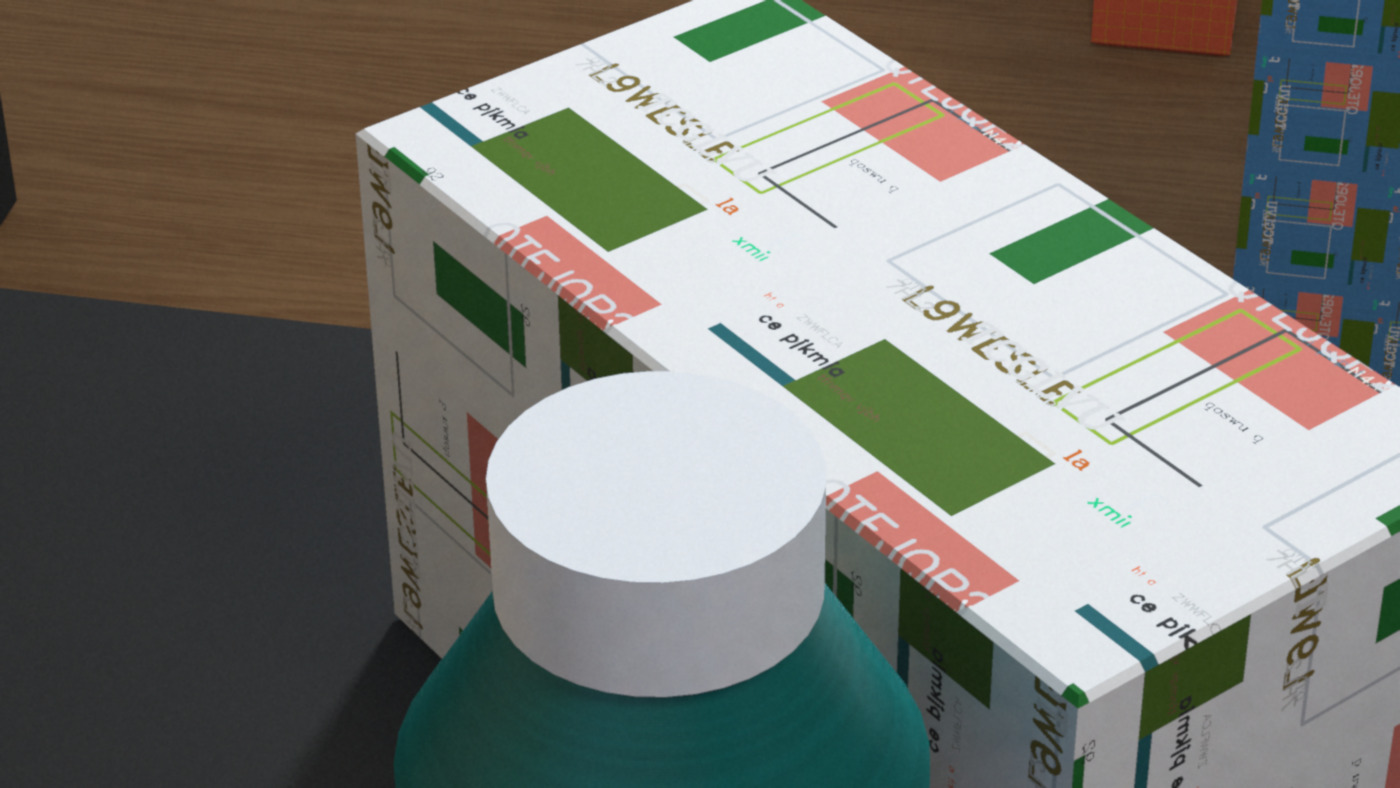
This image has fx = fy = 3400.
Input: How much farther from the viewer is pixel (112,562) than pixel (732,723)? Tell me briefly.
Output: by 6 inches
Input: Of pixel (1256,538) and pixel (487,316), which lies nearer to the camera? Answer in a sentence.
Output: That's pixel (1256,538).
Input: What depth would a depth sensor at the camera report for pixel (894,308)? Tell me briefly.
Output: Approximately 15 inches.
Input: Looking at this photo, what's the depth of pixel (753,667)? Tell me briefly.
Output: Looks like 12 inches.
Input: Give me the range from the camera to pixel (766,369). Tell me briefly.
Output: Looks like 14 inches.
Input: Pixel (732,723) and pixel (112,562): distance? Tell me briefly.
Output: Roughly 7 inches.
